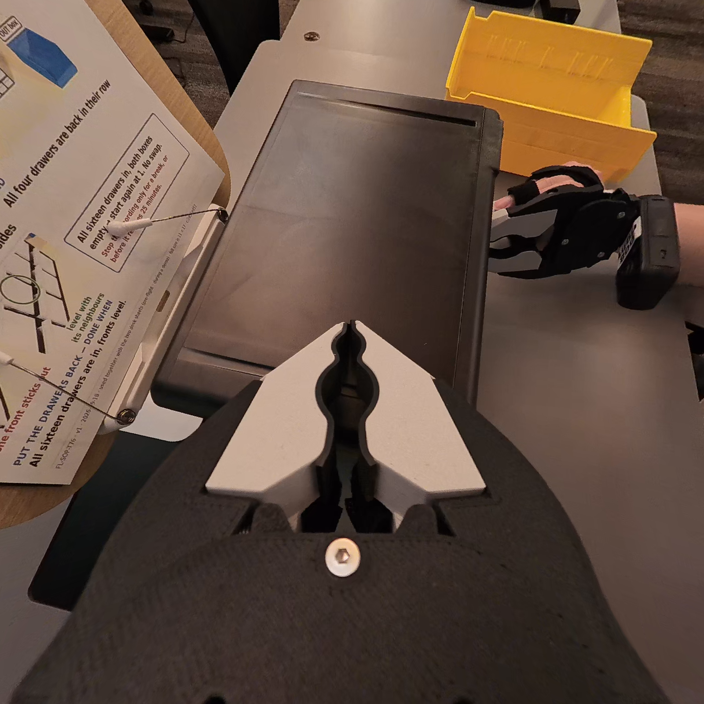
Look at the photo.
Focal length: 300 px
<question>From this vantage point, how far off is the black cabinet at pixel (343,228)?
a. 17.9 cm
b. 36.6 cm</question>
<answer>a.</answer>
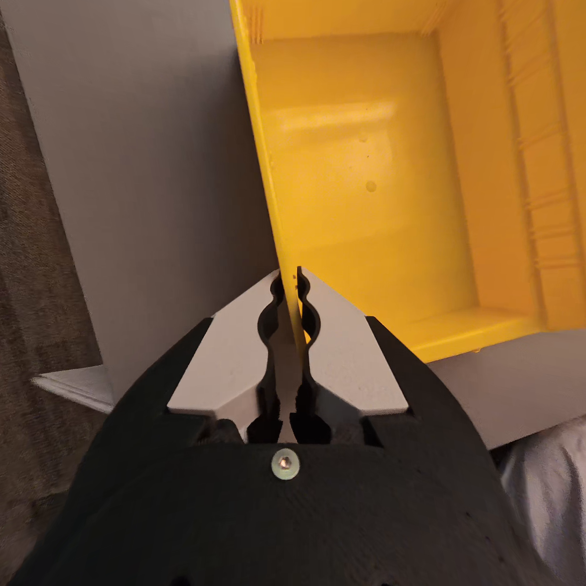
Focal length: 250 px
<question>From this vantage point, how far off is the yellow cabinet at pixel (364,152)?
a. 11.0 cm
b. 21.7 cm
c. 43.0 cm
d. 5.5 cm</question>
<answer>b.</answer>
